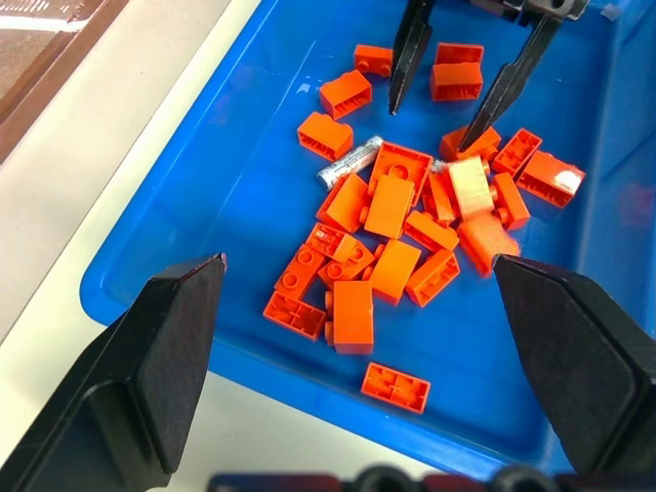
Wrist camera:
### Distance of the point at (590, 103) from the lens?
Somewhere near 25.5 cm.

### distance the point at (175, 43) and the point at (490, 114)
About 25.1 cm.

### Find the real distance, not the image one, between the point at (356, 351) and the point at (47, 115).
Close to 26.1 cm.

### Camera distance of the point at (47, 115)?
Approximately 27.3 cm.

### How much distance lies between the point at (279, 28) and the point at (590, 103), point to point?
Estimated: 20.2 cm.

